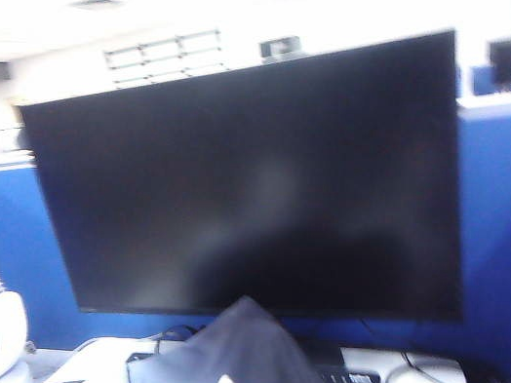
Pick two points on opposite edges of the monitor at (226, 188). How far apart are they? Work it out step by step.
Actual span ~ 62.8 cm
Endpoints: (45, 198), (459, 176)
Span in the image = sqrt((459 - 45)**2 + (198 - 176)**2) = 415 px
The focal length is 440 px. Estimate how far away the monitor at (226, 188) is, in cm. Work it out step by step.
Distance = focal length * actual span / span in the image = 440 * 62.8 / 415 = 66.6 cm
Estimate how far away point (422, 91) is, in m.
0.508
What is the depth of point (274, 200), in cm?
61.1
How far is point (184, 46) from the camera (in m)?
4.062
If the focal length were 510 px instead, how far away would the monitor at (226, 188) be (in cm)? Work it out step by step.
Distance = focal length * actual span / span in the image = 510 * 62.8 / 415 = 77.2 cm
